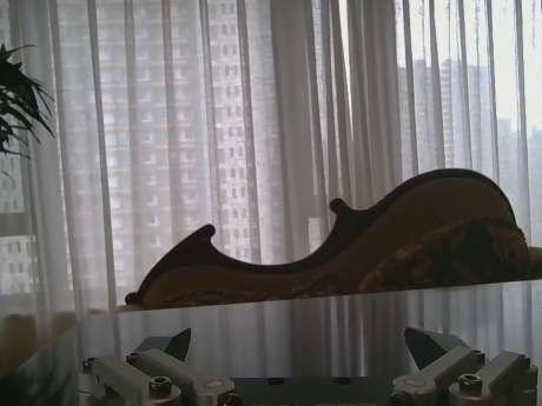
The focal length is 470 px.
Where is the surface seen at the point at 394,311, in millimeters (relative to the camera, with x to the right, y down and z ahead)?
(156, 137, 579)

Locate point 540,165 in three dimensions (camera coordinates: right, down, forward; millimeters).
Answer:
(1566, -218, 2686)

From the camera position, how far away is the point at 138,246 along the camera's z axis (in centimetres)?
241.1

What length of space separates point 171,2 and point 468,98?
1.71 metres

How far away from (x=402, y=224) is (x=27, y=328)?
1943 mm

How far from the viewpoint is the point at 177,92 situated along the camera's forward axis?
245.8cm

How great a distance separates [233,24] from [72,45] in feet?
2.73

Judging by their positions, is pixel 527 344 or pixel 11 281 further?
pixel 11 281

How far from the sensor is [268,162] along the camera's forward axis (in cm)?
250.3

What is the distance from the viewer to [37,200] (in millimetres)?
2379

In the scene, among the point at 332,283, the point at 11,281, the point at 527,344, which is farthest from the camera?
the point at 11,281

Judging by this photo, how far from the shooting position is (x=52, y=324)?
2366 millimetres

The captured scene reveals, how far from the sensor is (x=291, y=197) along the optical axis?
98.99 inches

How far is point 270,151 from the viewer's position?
8.223 ft

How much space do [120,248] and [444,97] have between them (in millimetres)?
1971

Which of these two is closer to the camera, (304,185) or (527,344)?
(527,344)

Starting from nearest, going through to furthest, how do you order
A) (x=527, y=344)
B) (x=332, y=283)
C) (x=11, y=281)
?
(x=527, y=344) < (x=332, y=283) < (x=11, y=281)

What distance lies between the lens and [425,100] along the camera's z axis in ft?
8.67

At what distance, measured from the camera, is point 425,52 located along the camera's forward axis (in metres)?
2.65

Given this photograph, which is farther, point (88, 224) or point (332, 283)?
point (88, 224)

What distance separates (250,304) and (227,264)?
1.25 metres

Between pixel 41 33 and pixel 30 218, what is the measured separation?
94.0 cm

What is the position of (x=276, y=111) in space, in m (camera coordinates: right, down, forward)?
(0.028, -0.488, 2.516)
